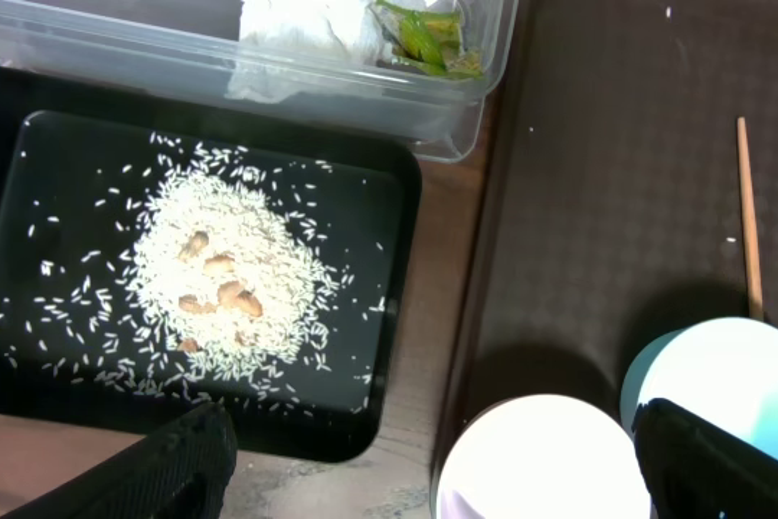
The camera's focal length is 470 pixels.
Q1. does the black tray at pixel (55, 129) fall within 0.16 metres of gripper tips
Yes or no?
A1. no

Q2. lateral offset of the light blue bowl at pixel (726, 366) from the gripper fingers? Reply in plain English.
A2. 0.19 metres right, approximately.

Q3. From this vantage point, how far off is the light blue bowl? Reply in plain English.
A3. It's about 0.30 metres away.

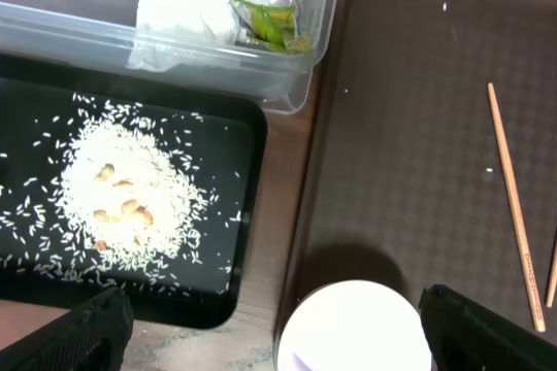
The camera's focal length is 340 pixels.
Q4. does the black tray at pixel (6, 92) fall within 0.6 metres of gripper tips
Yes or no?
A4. yes

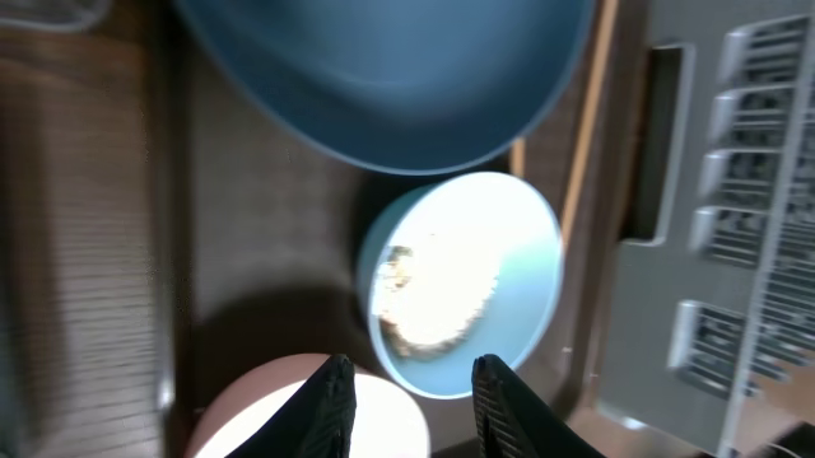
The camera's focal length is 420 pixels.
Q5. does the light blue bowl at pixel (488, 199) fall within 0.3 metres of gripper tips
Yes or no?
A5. yes

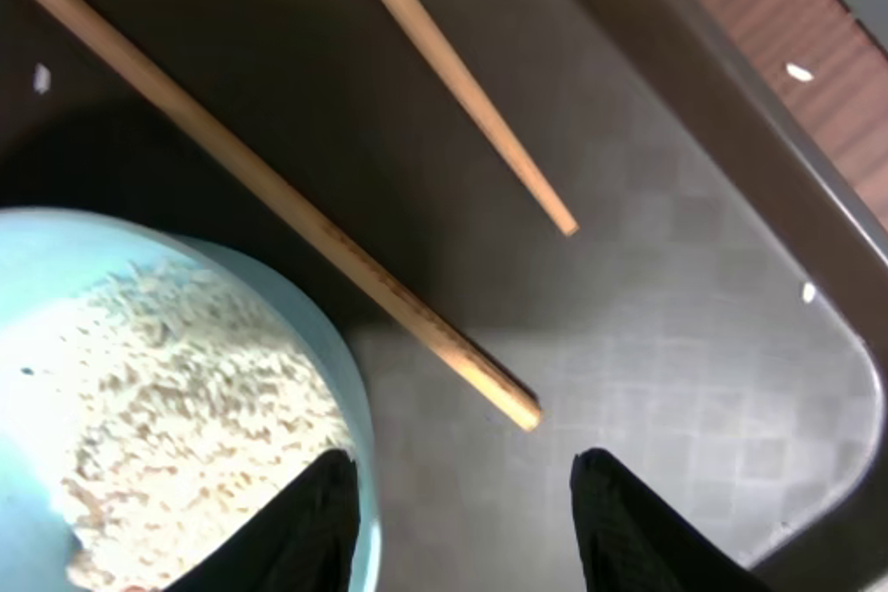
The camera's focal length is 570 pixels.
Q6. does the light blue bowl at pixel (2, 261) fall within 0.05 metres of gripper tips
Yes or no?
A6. no

